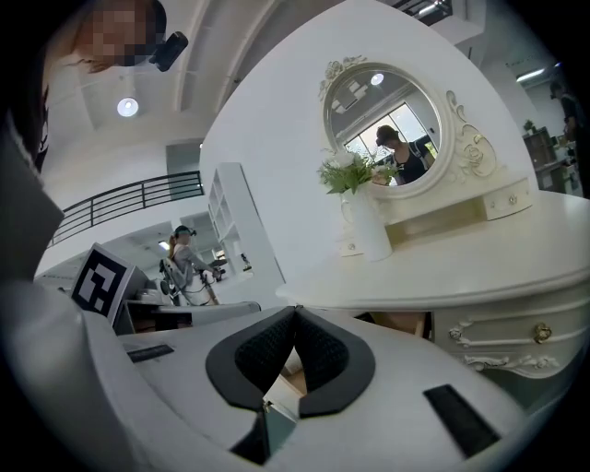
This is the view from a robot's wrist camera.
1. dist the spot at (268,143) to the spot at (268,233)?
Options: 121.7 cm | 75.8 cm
75.8 cm
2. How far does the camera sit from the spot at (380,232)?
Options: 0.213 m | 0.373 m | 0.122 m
0.373 m
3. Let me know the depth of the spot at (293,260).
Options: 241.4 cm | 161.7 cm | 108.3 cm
108.3 cm
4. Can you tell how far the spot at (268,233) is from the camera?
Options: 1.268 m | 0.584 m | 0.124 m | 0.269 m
1.268 m
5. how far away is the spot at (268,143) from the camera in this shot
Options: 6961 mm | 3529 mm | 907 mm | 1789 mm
907 mm
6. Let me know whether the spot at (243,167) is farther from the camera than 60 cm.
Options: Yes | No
Yes
